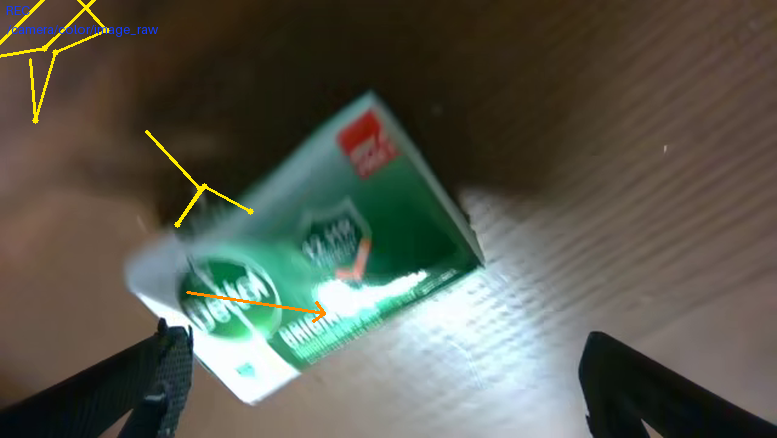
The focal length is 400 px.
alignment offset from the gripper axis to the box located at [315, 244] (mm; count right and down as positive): -17, -24
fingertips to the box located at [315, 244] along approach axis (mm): 15
